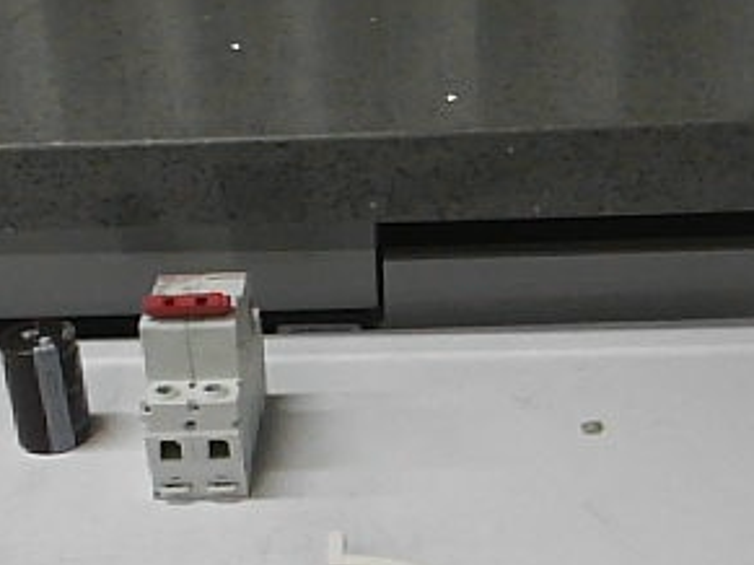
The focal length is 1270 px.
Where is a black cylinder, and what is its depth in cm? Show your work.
Location: (37, 351)
Endpoints: (33, 321), (61, 453)
Size in pixels = √((61 − 33)² + (453 − 321)²) = 135 px
Real size ≈ 5.3 cm
Distance from the camera = focal length × real size / size in pixels = 1270 × 5.3 / 135 = 49.9 cm
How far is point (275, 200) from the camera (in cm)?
53.9
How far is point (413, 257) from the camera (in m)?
0.57
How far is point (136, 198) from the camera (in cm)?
54.1
